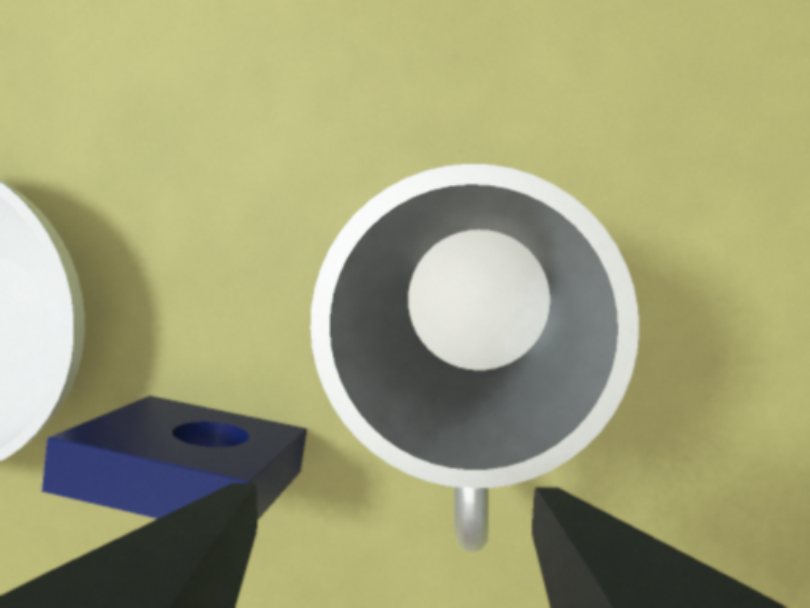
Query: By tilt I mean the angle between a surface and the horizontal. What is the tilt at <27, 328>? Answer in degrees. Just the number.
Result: 0
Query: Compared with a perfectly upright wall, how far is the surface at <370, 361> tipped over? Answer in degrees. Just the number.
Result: 2
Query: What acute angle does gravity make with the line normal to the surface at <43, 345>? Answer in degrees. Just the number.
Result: 26
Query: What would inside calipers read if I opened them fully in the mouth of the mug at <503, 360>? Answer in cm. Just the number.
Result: 7.3
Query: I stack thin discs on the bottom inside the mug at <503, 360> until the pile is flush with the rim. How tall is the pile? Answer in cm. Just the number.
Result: 10.1
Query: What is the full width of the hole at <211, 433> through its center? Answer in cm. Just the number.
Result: 3.0
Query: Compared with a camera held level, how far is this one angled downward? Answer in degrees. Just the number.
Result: 81
